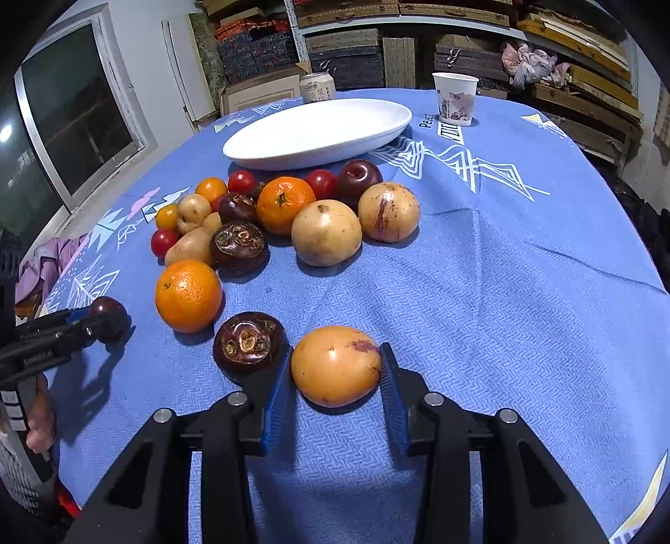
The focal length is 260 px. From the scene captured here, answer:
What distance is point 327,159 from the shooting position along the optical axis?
237 millimetres

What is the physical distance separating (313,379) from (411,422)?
0.156 feet

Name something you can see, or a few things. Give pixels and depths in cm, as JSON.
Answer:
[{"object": "white oval plate", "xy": [318, 132], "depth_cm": 32.9}, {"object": "paper cup", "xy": [455, 98], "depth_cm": 27.8}, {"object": "drink can", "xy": [317, 87], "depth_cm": 36.0}, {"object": "yellow-orange fruit", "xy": [335, 365], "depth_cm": 10.1}]

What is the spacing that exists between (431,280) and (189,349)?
16.1cm

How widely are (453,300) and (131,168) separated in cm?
156.2

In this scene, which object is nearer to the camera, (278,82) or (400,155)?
(400,155)

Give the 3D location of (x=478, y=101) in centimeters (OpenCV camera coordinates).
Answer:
(31.1, -40.3, 39.1)

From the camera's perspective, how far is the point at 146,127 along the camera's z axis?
36.86 inches

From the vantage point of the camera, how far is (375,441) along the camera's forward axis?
0.10m

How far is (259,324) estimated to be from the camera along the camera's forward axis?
127 mm

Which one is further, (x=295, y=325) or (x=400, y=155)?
(x=400, y=155)

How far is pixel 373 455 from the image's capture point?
9.7 centimetres

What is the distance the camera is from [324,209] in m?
0.15

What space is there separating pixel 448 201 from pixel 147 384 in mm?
260

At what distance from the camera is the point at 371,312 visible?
14.4cm

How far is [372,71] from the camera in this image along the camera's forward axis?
99.6 centimetres

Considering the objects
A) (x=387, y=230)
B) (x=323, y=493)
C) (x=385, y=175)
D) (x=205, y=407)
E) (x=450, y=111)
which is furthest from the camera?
(x=450, y=111)

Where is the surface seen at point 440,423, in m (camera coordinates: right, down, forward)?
(0.030, 0.040, 0.063)
